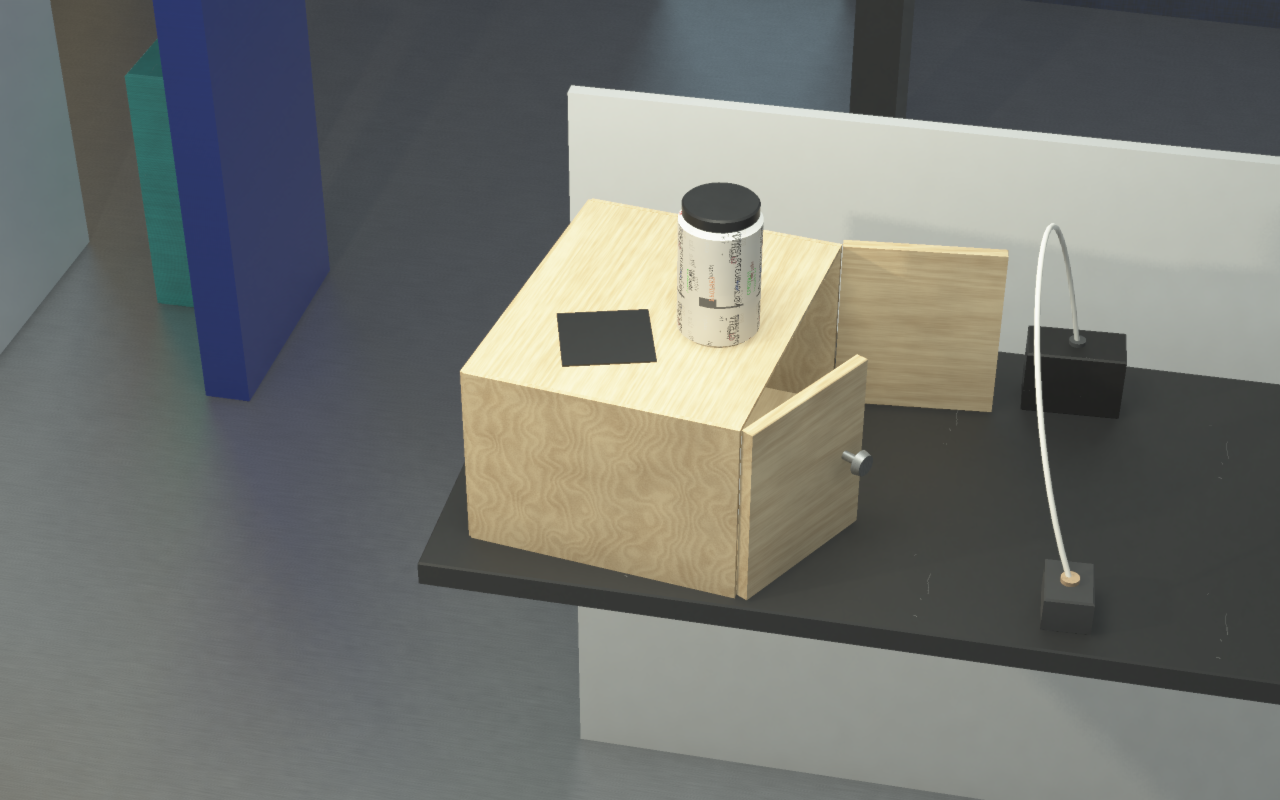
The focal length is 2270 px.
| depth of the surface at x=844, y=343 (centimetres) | 255 |
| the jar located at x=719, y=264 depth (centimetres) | 225 |
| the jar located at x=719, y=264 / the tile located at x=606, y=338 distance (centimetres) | 15 |
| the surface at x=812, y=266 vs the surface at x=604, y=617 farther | surface at x=604, y=617 |
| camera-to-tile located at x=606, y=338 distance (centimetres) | 233 |
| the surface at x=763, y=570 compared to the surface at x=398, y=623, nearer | surface at x=763, y=570 |
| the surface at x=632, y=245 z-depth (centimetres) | 248 |
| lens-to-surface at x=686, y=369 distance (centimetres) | 229 |
